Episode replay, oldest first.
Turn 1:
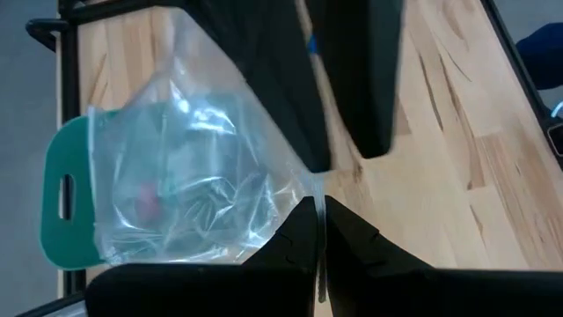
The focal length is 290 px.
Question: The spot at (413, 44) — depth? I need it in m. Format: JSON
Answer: {"answer_m": 0.482}

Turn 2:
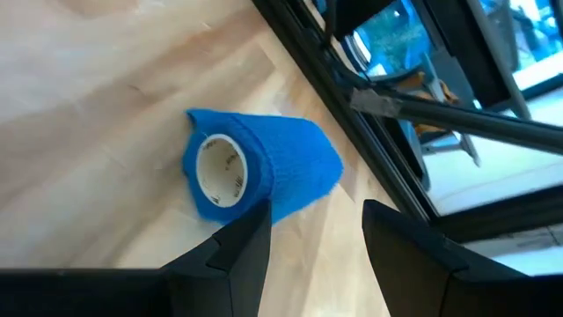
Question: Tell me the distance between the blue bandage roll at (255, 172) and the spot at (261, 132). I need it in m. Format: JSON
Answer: {"answer_m": 0.018}

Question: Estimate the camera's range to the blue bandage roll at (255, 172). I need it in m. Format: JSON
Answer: {"answer_m": 0.115}

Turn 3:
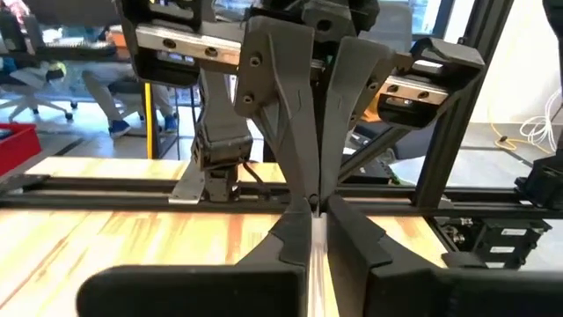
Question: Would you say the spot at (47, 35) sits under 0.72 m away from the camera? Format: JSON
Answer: {"answer": false}

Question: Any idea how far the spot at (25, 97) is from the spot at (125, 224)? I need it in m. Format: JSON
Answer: {"answer_m": 2.903}

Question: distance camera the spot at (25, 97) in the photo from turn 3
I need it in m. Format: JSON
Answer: {"answer_m": 2.445}

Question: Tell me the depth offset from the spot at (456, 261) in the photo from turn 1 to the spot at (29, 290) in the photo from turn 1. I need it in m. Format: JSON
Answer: {"answer_m": 0.769}

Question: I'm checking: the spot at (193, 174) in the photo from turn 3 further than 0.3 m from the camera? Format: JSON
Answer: {"answer": true}

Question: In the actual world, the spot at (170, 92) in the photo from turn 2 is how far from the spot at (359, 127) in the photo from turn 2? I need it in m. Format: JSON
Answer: {"answer_m": 0.216}

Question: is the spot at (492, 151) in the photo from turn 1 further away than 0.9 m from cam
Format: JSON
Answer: {"answer": false}

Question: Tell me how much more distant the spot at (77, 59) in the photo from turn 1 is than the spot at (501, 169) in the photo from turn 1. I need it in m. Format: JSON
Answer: {"answer_m": 0.097}

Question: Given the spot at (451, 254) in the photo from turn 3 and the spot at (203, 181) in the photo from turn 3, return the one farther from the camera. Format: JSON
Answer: {"answer": "spot at (203, 181) in the photo from turn 3"}

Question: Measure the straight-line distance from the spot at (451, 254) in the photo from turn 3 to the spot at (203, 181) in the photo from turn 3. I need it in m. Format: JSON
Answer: {"answer_m": 0.420}

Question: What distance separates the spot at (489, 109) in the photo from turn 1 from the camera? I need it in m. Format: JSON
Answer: {"answer_m": 0.444}

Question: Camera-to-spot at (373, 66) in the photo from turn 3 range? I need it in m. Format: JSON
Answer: {"answer_m": 0.140}

